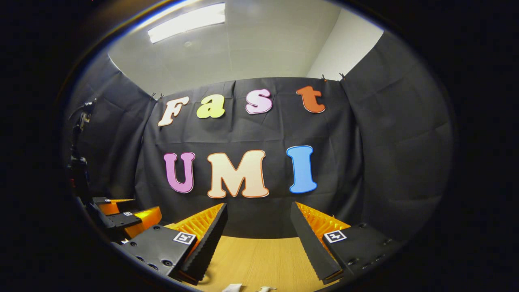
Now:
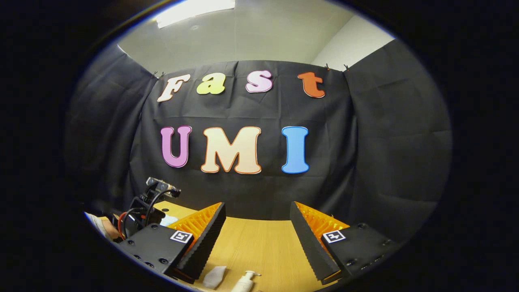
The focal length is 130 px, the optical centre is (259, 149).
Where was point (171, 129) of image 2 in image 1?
[174, 155]
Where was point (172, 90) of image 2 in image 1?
[172, 114]
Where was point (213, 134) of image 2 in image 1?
[217, 160]
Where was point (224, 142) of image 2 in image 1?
[229, 168]
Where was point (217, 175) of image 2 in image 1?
[225, 200]
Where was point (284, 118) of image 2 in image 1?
[288, 138]
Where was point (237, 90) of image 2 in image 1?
[237, 112]
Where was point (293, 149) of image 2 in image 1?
[300, 169]
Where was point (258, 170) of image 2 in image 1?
[266, 193]
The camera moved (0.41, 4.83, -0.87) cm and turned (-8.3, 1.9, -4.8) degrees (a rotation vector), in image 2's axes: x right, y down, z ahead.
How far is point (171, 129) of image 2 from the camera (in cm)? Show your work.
Match in image 1: (174, 155)
Lens distortion: too large to triangulate
Depth ≈ 81.5 cm
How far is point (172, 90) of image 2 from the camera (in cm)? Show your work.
Match in image 1: (172, 114)
Lens distortion: too large to triangulate
Depth ≈ 89.0 cm
